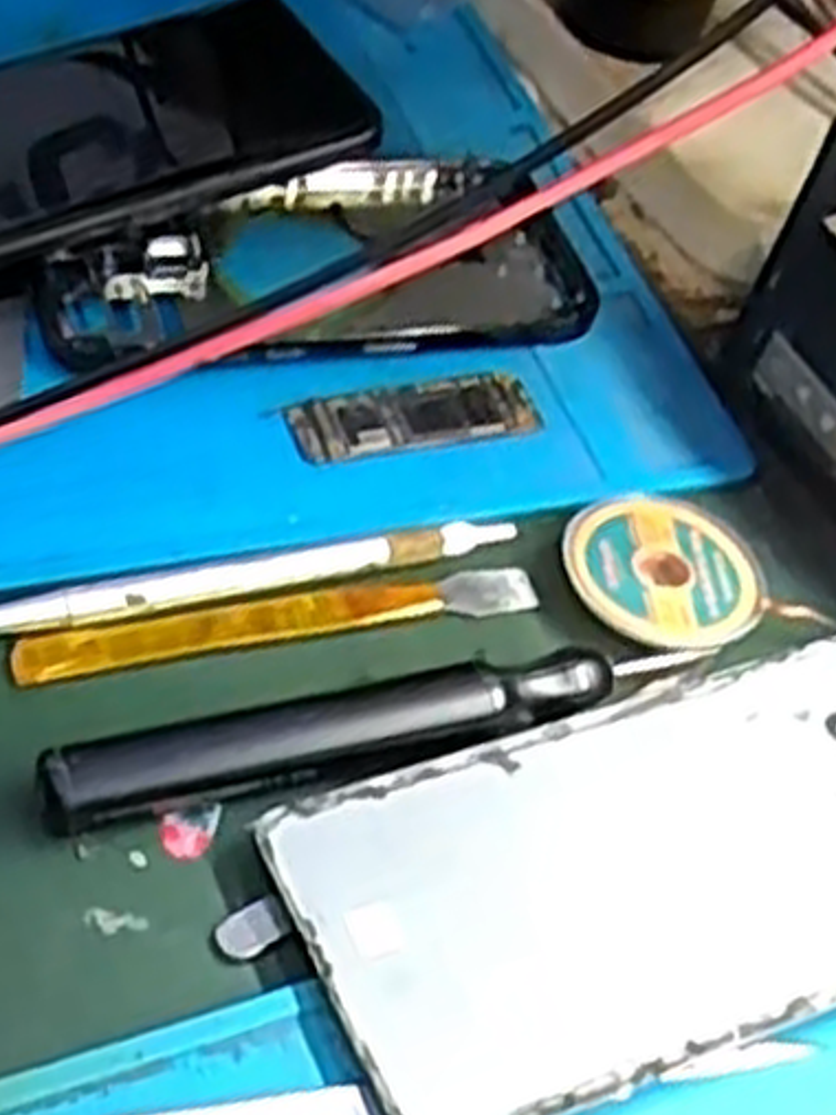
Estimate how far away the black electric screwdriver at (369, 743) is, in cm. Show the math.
Edges: (42, 796), (627, 669)
Actual span across the view: about 12.4 cm
Span in pixels = sqrt((627 - 42)^2 + (796 - 669)^2) = 599 px
Focal length: about 1560 px
Distance = focal length * actual span / span in pixels = 1560 * 12.4 / 599 = 32.3 cm
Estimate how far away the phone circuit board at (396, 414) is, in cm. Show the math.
Edges: (290, 436), (532, 401)
Actual span across the view: about 6.1 cm
Span in pixels = sqrt((532 - 290)^2 + (436 - 401)^2) = 245 px
Distance = focal length * actual span / span in pixels = 1560 * 6.1 / 245 = 38.8 cm
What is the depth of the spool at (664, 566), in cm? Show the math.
Edges: (566, 576), (762, 576)
Actual span across the view: about 4.5 cm
Span in pixels = 762 - 566 = 196 px
Distance = focal length * actual span / span in pixels = 1560 * 4.5 / 196 = 35.8 cm
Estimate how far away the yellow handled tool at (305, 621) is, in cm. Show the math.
Edges: (10, 665), (531, 583)
Actual span across the view: about 11.8 cm
Span in pixels = sqrt((531 - 10)^2 + (665 - 583)^2) = 527 px
Distance = focal length * actual span / span in pixels = 1560 * 11.8 / 527 = 34.9 cm
